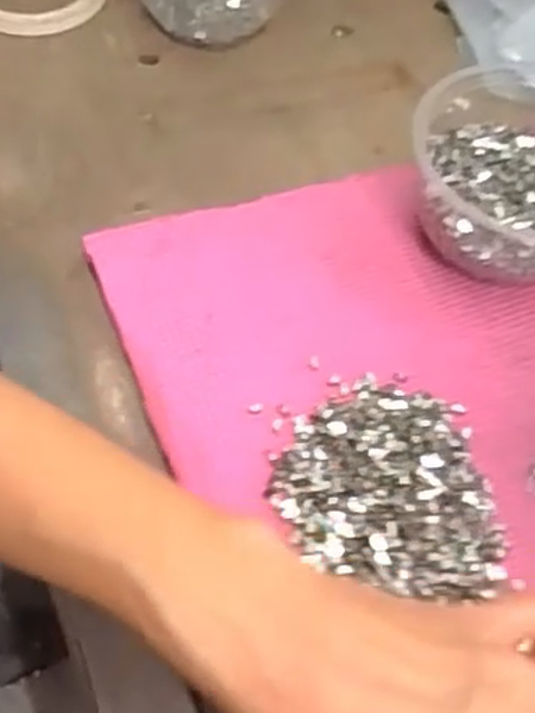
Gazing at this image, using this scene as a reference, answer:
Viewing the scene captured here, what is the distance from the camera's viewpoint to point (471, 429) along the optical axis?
0.410 meters

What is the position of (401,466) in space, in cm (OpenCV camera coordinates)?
(5.6, 4.7, 38.4)

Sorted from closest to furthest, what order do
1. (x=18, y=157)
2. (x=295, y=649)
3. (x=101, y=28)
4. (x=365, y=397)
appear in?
(x=295, y=649)
(x=365, y=397)
(x=18, y=157)
(x=101, y=28)

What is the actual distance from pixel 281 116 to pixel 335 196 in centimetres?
7.9

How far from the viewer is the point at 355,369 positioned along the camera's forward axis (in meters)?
0.422

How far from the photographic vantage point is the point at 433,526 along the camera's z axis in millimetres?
373

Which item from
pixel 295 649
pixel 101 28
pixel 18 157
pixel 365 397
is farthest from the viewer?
pixel 101 28

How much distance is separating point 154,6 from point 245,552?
401mm

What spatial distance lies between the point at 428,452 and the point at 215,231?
0.512ft

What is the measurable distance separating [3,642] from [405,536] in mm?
707

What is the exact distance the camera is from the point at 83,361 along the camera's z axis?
0.419 m

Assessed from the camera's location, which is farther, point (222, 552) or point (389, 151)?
point (389, 151)

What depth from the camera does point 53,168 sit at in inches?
18.75

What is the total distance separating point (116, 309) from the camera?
420mm

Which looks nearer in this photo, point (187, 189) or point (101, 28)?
point (187, 189)

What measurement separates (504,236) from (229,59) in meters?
0.212

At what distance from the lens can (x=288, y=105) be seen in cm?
52.8

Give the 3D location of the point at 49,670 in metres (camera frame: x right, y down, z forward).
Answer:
(-0.246, 0.353, 0.971)

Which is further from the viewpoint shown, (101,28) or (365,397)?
(101,28)

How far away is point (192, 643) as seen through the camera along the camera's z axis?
25.9 centimetres

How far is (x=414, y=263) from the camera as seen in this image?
461 mm

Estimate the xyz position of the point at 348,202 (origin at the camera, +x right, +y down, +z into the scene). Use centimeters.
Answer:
(4.2, -8.3, 47.6)

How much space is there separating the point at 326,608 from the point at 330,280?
8.56 inches
